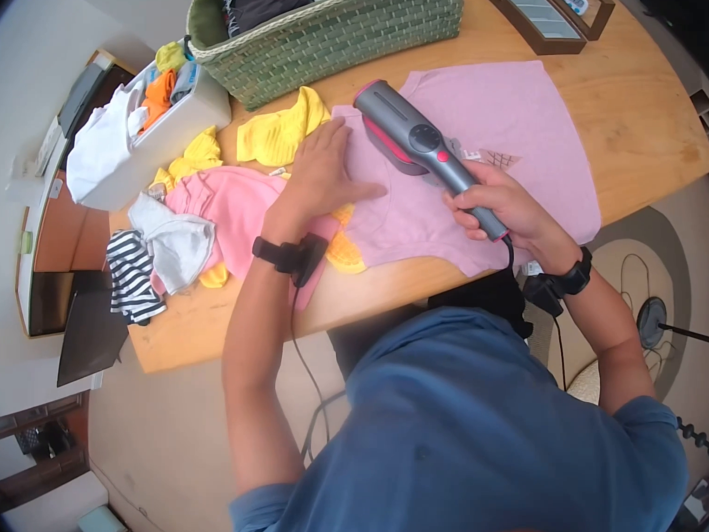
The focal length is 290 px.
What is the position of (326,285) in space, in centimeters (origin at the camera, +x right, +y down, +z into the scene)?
(-3.8, 2.7, 39.8)

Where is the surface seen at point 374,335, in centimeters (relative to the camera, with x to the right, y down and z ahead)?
(4.0, 14.2, 57.6)

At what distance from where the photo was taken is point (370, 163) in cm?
38.8

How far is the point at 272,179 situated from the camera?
0.398m

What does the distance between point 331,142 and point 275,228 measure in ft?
0.468

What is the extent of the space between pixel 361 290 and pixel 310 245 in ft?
0.317

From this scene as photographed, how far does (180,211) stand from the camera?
1.316 feet

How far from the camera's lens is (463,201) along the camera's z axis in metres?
0.278

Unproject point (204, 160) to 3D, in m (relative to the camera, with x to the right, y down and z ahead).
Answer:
(-0.258, -0.179, 0.418)

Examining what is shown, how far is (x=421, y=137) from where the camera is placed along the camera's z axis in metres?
0.293

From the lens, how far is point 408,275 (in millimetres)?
385

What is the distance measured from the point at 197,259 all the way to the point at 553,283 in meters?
0.507

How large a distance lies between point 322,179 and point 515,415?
0.326 metres

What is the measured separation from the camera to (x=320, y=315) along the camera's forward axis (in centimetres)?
40.3

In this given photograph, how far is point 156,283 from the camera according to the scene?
41.8 centimetres

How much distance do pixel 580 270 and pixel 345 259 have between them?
12.20 inches

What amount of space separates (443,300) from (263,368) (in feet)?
1.551

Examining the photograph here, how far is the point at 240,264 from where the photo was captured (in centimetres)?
40.5
